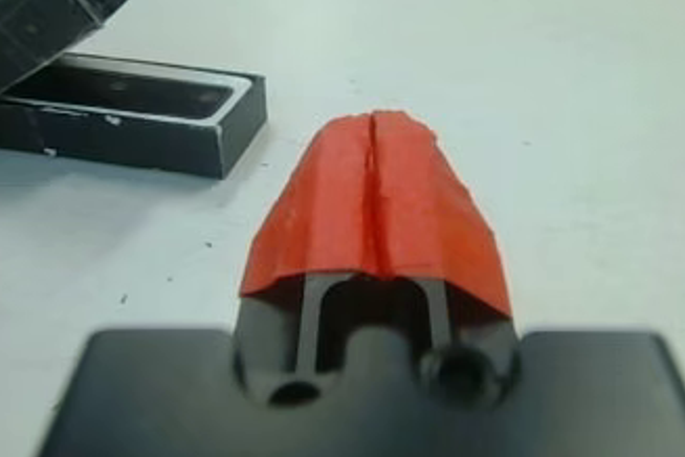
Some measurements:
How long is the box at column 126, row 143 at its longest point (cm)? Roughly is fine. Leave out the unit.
9
